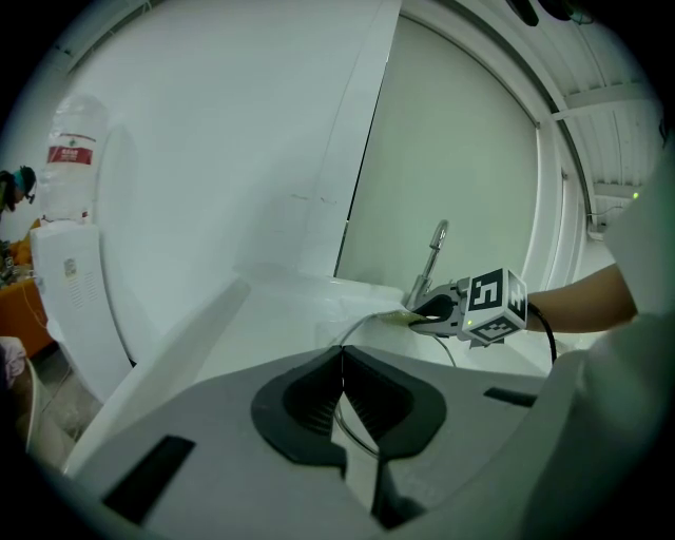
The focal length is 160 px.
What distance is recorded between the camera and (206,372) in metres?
0.13

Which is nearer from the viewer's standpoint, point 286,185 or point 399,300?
point 286,185

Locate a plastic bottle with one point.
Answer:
[74,170]

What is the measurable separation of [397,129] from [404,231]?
0.41m

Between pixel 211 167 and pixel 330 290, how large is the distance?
46.8cm

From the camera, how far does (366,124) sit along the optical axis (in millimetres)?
341

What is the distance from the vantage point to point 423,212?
57.4cm

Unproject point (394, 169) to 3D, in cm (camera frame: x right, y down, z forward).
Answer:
(21.0, -37.4, 52.4)

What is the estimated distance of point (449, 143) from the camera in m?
0.52

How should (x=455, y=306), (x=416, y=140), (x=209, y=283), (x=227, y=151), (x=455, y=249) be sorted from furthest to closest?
1. (x=455, y=249)
2. (x=416, y=140)
3. (x=209, y=283)
4. (x=227, y=151)
5. (x=455, y=306)

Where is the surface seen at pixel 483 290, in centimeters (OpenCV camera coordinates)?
(19.1, 2.9, 16.7)

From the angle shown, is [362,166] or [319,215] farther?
[362,166]

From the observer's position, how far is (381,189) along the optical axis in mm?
536

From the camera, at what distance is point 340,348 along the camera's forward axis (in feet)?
0.33

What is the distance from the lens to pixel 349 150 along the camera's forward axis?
356mm

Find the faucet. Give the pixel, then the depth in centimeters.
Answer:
(431, 264), 41.0 centimeters

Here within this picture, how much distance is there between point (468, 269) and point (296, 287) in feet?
2.63

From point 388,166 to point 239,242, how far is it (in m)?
0.56

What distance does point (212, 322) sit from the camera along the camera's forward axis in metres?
0.20
